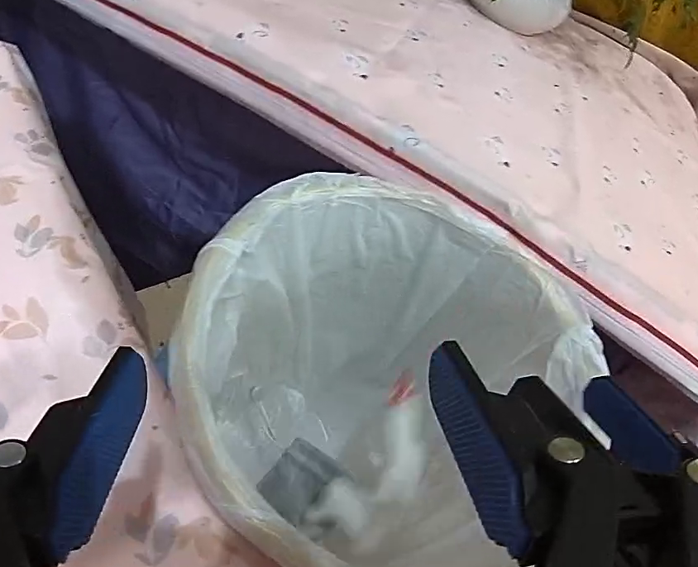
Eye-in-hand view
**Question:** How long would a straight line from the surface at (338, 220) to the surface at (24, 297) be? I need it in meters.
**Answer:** 0.196 m.

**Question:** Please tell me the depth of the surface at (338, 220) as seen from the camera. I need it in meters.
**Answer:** 0.327 m.

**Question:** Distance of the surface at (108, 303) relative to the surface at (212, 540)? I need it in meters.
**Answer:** 0.122 m.

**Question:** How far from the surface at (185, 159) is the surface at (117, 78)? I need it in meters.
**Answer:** 0.145 m.

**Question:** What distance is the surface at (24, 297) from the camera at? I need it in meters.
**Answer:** 0.203 m.

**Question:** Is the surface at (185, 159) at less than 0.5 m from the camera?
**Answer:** No.

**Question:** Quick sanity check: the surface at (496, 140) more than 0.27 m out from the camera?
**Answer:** Yes.

